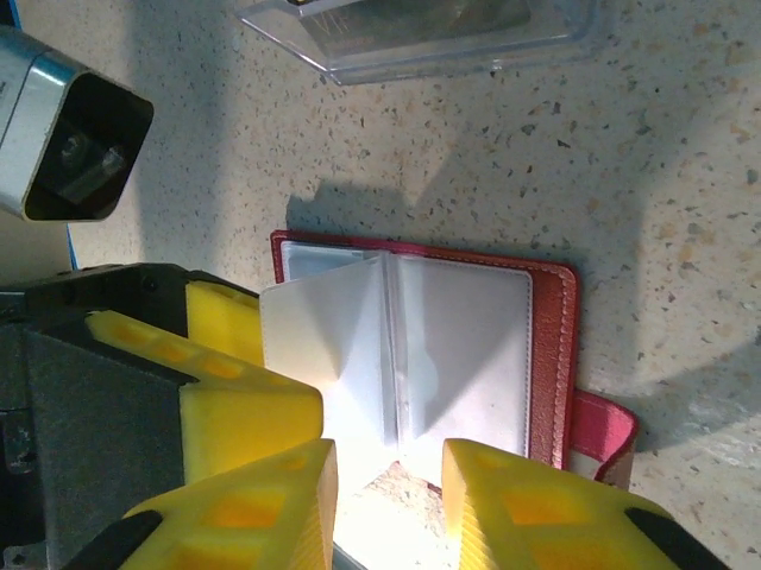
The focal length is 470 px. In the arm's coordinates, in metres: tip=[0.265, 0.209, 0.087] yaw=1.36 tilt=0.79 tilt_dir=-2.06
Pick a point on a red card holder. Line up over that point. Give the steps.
Red card holder: at (577, 420)
Going straight down, the gripper lands at: (554, 355)
Error right in the picture ≈ 0.008 m
Error up in the picture ≈ -0.021 m
Picture right, in the arm's axes = (cos(yaw), sin(yaw)) = (cos(1.36), sin(1.36)) = (0.209, 0.978)
Picture up, in the arm's axes = (-sin(yaw), cos(yaw)) = (-0.978, 0.209)
Move = error right · picture right + error up · picture up = 0.008 · (0.209, 0.978) + (-0.021) · (-0.978, 0.209) = (0.022, 0.003) m
New position = tip + move = (0.265, 0.209) + (0.022, 0.003) = (0.287, 0.212) m
Distance to move = √(0.022² + 0.003²) = 0.022 m
Lined up before moving (within 0.02 m)? 0.022 ≥ 0.02, so no
